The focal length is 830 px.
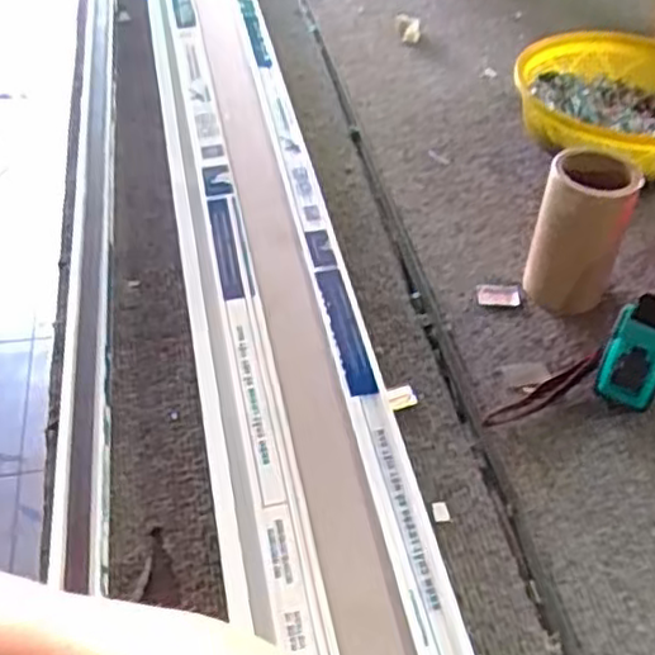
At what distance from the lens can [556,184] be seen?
556 mm

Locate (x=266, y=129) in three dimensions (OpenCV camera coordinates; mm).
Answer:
(-53, -173, 729)

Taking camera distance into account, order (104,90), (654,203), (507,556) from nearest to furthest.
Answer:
(507,556) < (654,203) < (104,90)

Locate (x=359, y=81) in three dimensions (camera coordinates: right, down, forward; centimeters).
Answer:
(3.3, -25.4, 86.0)

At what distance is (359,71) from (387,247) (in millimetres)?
301

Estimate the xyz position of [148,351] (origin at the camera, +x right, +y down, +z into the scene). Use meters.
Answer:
(-0.123, 0.017, 0.574)

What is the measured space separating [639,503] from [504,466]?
80mm

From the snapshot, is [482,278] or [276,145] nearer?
[482,278]

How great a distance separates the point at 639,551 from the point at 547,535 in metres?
0.050

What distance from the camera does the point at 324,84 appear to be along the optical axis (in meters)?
0.853

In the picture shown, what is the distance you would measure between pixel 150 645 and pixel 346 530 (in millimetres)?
259

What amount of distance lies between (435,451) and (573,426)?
9.0cm

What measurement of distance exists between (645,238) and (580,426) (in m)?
0.229

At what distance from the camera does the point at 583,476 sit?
1.602ft

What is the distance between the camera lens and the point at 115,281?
640mm

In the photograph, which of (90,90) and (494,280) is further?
(90,90)

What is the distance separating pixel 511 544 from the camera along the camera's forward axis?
1.497 ft

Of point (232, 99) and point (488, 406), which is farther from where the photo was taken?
point (232, 99)

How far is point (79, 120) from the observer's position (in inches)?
30.50

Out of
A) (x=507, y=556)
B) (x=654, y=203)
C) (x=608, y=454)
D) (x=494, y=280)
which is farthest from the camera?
(x=654, y=203)

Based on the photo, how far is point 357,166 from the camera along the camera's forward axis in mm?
745

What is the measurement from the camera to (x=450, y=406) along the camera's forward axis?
54.0 cm

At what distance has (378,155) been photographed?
2.475 feet
